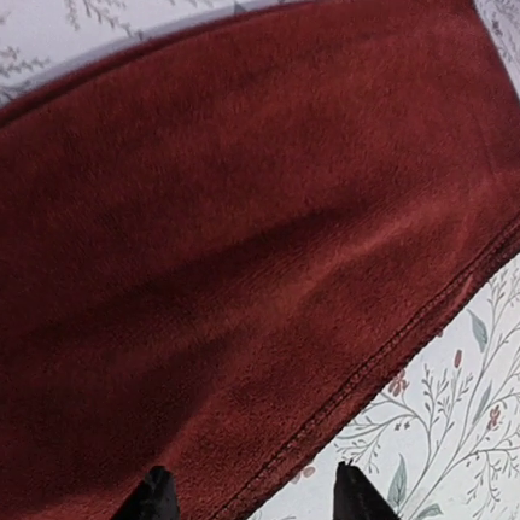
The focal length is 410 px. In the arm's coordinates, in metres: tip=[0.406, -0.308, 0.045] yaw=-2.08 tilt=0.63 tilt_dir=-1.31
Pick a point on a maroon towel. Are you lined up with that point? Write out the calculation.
Maroon towel: at (199, 260)
Going straight down, the gripper lands at: (210, 440)
Gap right in the image ≈ -0.003 m
Gap up in the image ≈ 0.056 m
Image right, in the arm's axes = (cos(yaw), sin(yaw)) = (cos(-2.08), sin(-2.08)) = (-0.487, -0.873)
Image up, in the arm's axes = (-sin(yaw), cos(yaw)) = (0.873, -0.487)
Move = gap right · image right + gap up · image up = -0.003 · (-0.487, -0.873) + 0.056 · (0.873, -0.487) = (0.050, -0.025) m
Target = tip + move = (0.406, -0.308) + (0.050, -0.025) = (0.456, -0.333) m
Distance to move = √(0.050² + (-0.025)²) = 0.056 m
Lined up (within 0.02 m)? 0.056 ≥ 0.02, so no
